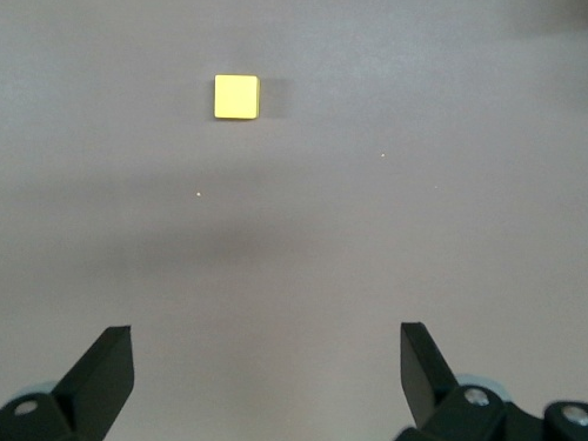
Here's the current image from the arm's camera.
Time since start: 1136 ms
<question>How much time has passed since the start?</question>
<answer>1136 ms have passed since the start.</answer>
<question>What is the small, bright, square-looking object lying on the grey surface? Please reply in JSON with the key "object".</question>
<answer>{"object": "yellow block"}</answer>
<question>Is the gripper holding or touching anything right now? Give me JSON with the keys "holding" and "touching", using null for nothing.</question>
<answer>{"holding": null, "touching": null}</answer>
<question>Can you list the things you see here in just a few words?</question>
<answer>Yellow block, black gripper fingers, grey surface</answer>
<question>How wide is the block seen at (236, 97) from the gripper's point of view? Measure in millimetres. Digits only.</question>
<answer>57</answer>
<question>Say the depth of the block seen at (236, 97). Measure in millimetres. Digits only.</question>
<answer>545</answer>
